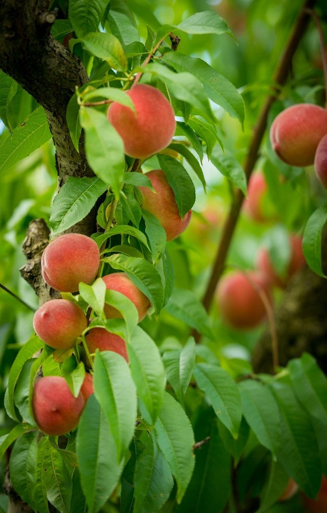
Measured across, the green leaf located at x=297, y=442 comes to 4.2 cm.
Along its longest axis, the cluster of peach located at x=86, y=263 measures 31.6 cm.
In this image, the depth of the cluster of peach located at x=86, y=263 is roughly 71.9 cm.
